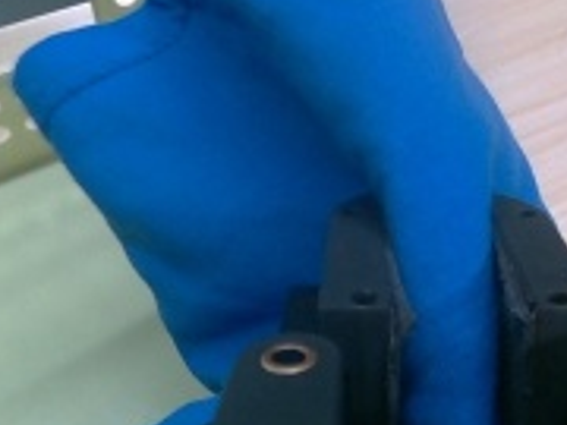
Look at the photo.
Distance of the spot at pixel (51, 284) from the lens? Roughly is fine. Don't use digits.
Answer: Twenty-seven centimetres
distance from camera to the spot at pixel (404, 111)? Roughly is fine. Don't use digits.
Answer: Ten centimetres
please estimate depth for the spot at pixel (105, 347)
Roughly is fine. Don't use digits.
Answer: Twenty-six centimetres
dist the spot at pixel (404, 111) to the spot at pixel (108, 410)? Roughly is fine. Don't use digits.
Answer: Nineteen centimetres
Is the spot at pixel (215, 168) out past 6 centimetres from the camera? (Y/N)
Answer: Y
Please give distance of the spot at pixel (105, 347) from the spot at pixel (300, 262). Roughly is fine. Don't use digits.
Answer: Fifteen centimetres
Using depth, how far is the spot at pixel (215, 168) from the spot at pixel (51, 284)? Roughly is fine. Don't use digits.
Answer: Sixteen centimetres
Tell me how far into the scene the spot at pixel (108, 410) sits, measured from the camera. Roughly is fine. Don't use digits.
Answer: Twenty-five centimetres
